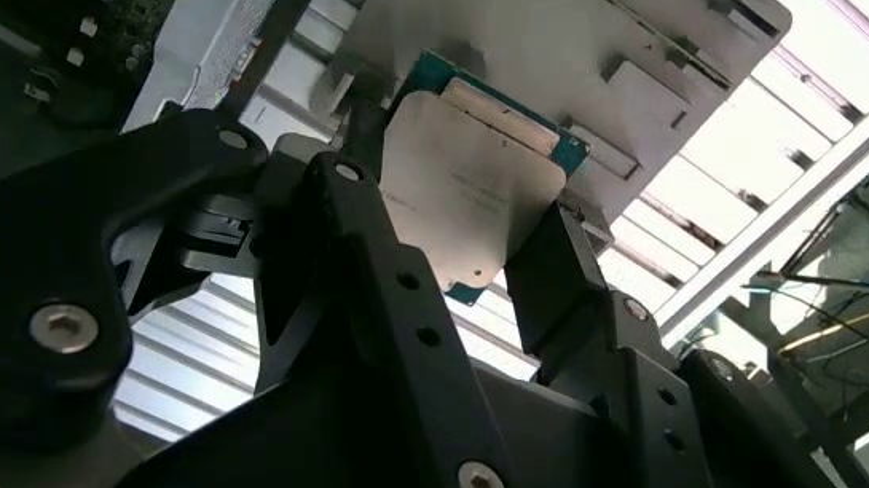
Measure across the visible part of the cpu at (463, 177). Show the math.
True size ≈ 4.3 cm
Opposite edges: (389, 119), (530, 229)
Apparent size = √((530 − 389)² + (229 − 119)²) = 179 px
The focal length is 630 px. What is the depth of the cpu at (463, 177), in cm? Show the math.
Depth = focal length × true size / apparent size = 630 × 4.3 / 179 = 15.1 cm
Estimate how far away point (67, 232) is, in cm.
7.5
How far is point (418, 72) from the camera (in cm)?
13.7
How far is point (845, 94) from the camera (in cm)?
39.5
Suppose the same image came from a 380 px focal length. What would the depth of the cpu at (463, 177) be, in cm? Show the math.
Depth = focal length × true size / apparent size = 380 × 4.3 / 179 = 9.1 cm
